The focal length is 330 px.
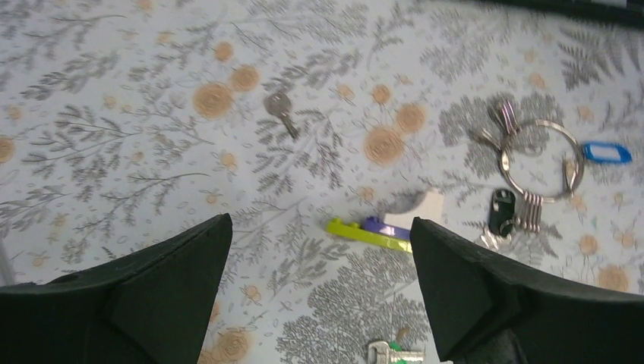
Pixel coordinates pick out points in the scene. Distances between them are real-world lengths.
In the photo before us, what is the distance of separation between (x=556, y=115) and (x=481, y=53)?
101 millimetres

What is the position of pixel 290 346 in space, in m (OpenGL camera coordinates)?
(-0.031, -0.150, -0.302)

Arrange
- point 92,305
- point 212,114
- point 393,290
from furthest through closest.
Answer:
point 212,114 → point 393,290 → point 92,305

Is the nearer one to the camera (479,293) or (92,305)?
(92,305)

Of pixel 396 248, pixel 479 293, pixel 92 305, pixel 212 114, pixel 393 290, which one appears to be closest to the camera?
pixel 92 305

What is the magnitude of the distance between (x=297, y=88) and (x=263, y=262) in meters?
0.179

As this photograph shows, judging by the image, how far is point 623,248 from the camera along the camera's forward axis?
31.5 centimetres

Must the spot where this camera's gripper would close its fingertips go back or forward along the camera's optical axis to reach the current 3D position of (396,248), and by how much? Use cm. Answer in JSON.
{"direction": "forward", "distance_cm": 13.5}

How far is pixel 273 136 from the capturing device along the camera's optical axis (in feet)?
1.090

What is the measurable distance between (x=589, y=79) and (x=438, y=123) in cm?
17.1

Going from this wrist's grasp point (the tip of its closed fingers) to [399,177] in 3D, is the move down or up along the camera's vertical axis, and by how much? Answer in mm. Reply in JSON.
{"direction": "up", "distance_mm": 26}

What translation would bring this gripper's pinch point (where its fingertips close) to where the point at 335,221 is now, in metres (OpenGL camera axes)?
(0.013, -0.013, -0.141)

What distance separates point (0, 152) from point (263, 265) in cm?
29.4

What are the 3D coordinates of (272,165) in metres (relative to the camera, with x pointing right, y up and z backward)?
(-0.051, 0.020, -0.327)

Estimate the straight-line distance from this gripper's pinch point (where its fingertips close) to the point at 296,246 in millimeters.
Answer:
173

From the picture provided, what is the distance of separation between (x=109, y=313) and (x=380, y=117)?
302 mm

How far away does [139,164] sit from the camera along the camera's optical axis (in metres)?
0.328

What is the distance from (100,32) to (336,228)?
33.1 centimetres

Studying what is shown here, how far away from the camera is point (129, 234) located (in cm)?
31.8

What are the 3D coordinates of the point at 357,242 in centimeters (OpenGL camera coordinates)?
(3.3, -5.5, -31.6)

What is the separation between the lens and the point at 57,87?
0.341 m

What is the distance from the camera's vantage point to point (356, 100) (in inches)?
13.29

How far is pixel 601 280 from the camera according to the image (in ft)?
1.019

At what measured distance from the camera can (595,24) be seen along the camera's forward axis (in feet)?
1.149

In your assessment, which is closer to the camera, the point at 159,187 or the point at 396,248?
the point at 396,248

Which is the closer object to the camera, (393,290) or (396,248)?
(396,248)

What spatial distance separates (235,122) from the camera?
33.4 centimetres
